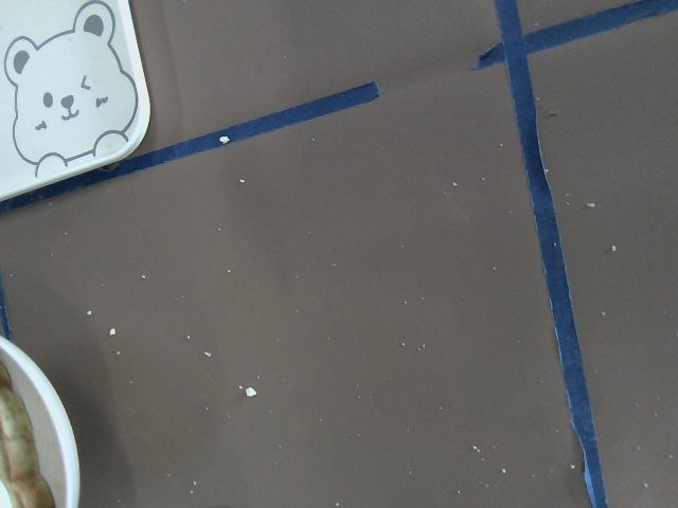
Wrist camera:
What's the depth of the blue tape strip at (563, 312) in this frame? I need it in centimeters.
24.9 centimeters
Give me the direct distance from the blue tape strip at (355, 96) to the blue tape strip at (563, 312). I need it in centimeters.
16.1 centimeters
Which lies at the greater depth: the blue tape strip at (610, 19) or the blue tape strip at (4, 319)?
The blue tape strip at (4, 319)
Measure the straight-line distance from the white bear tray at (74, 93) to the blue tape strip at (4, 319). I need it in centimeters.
18.5 centimeters
